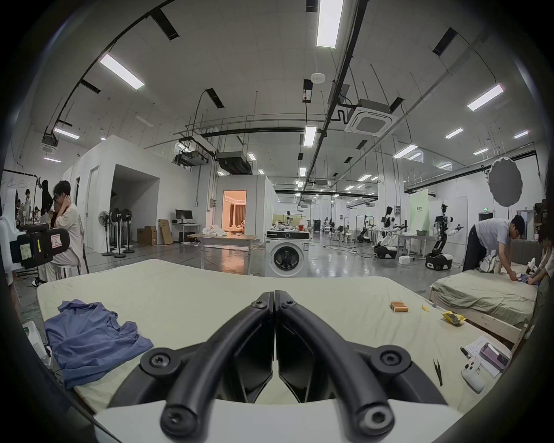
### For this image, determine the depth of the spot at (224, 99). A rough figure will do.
around 465 cm

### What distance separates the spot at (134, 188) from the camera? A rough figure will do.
around 472 cm

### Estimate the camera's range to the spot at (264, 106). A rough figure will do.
around 521 cm

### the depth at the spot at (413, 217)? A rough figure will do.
around 421 cm

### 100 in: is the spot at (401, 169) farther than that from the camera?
yes

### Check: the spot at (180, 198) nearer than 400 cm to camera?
no

